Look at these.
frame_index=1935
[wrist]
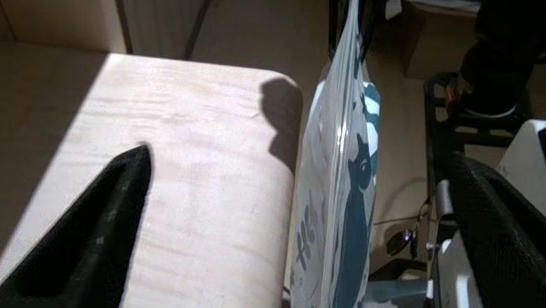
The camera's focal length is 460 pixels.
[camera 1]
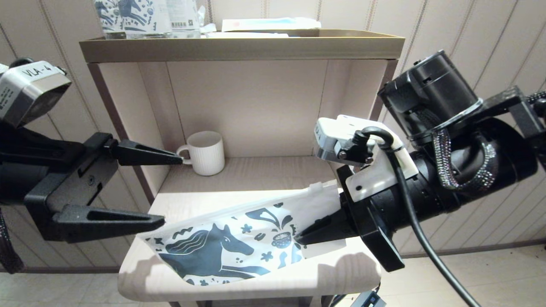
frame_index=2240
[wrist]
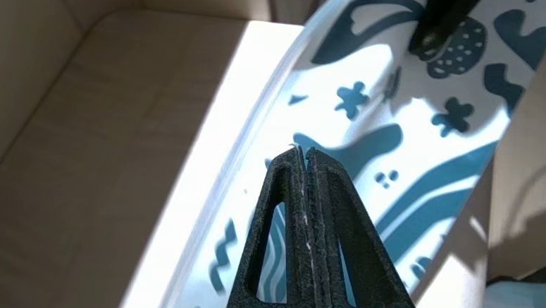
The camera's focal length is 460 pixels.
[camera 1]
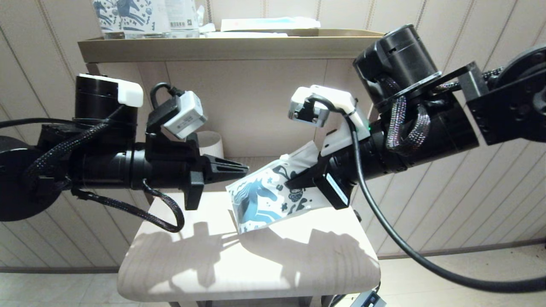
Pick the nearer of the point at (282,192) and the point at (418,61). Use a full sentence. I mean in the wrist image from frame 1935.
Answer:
Checking the point at (282,192) against the point at (418,61), the one with less depth is the point at (282,192).
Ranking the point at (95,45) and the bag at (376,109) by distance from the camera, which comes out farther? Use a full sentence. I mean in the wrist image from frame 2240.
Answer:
Between the point at (95,45) and the bag at (376,109), the greater distance from the camera belongs to the point at (95,45).
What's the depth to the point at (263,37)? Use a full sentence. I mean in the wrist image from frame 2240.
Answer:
The camera sees the point at (263,37) at a depth of 39.6 cm.
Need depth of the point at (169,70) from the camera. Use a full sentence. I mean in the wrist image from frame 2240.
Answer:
The picture puts the point at (169,70) at a depth of 38.8 cm.
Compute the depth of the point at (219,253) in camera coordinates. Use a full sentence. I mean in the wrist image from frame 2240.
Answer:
The distance between the lens and the point at (219,253) is 17.1 cm.
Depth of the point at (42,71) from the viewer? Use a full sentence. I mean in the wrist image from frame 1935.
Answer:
Looking through the camera, the point at (42,71) is about 47.4 cm away.
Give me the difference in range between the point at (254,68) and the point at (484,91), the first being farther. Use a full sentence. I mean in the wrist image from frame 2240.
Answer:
Measured from the camera, the point at (254,68) sits behind the point at (484,91) by 21.0 cm.
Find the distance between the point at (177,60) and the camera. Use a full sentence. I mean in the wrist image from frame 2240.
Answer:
The camera is separated from the point at (177,60) by 39.4 cm.
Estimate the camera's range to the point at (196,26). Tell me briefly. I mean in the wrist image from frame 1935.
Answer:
The depth of the point at (196,26) is 181.4 cm.
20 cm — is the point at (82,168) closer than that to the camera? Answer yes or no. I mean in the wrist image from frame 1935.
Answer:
No.
